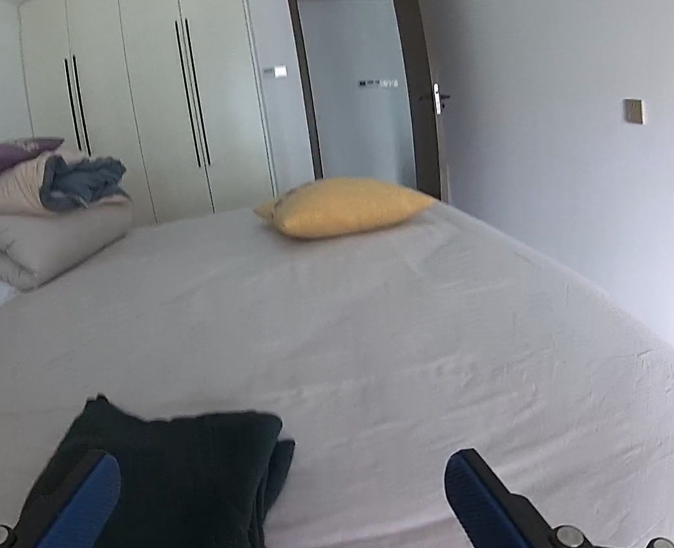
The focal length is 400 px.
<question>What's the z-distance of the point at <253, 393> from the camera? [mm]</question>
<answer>390</answer>
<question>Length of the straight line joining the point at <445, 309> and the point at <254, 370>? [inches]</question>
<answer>11</answer>
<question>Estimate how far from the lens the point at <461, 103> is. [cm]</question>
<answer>246</answer>
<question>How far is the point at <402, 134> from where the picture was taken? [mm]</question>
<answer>3821</answer>
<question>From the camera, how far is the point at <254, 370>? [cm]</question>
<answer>43</answer>
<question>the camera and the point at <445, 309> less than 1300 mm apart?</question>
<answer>yes</answer>
